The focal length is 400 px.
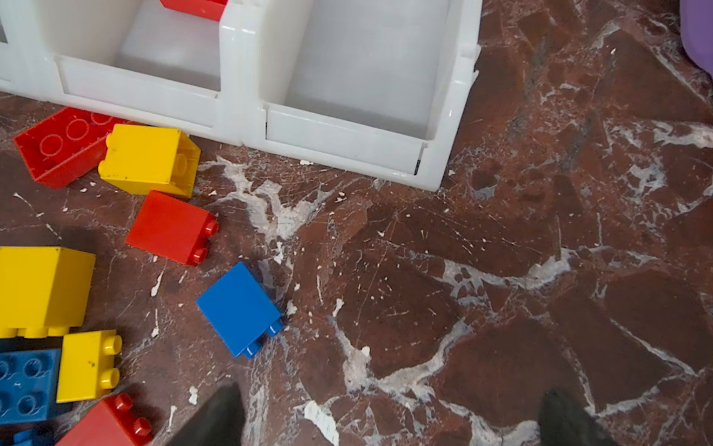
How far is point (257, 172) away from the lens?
271 mm

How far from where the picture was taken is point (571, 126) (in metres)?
0.27

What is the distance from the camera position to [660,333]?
0.25 metres

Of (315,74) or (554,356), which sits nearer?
(554,356)

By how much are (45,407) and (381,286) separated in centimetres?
18.3

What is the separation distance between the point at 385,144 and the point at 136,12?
0.687 feet

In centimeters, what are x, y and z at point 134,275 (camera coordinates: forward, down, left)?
(26.2, 2.7, 13.4)

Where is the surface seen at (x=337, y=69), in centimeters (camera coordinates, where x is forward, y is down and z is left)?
(28.1, -10.3, 1.3)

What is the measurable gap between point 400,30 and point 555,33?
122 millimetres

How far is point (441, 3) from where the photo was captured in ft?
0.95

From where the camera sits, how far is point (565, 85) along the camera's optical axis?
0.28 m

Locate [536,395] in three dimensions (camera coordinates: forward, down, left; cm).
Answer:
(24.5, 9.4, -10.8)

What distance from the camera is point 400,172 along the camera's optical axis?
236mm

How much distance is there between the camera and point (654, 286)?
25.4 cm

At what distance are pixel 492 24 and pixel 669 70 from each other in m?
0.14

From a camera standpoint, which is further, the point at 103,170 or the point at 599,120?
the point at 599,120

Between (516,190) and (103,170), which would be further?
(516,190)

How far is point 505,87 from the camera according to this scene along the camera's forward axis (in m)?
0.28

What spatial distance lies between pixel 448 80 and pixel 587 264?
149 mm

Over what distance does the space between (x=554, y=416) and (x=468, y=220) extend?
0.595ft

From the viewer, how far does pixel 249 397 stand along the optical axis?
24.8cm
